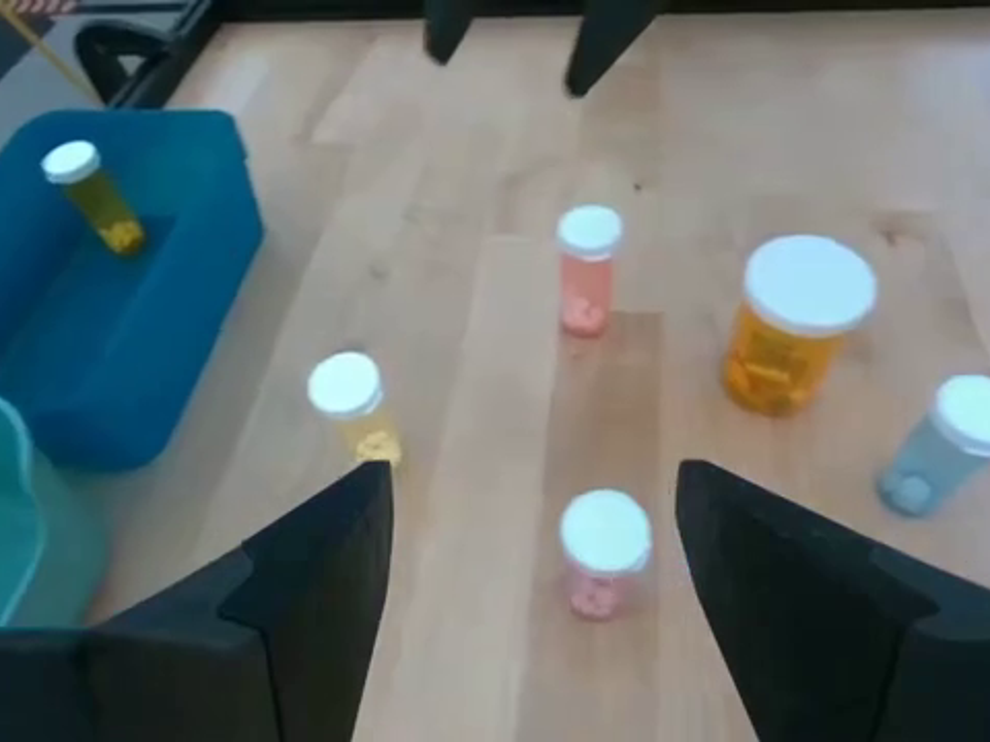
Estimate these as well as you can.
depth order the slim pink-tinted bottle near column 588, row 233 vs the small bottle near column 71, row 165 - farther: the small bottle
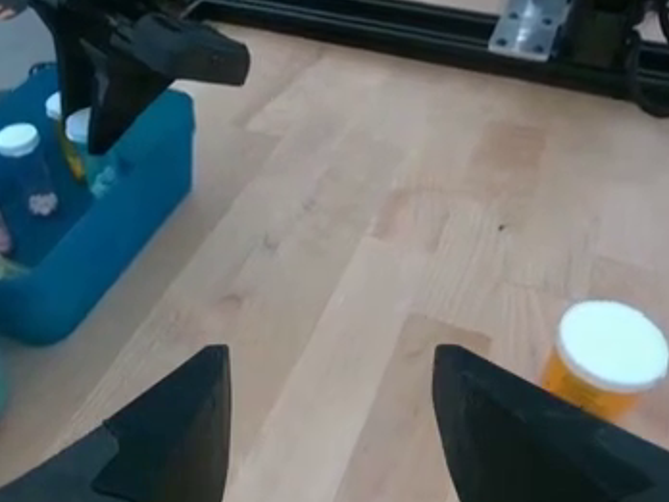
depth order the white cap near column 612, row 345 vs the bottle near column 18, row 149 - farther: the bottle
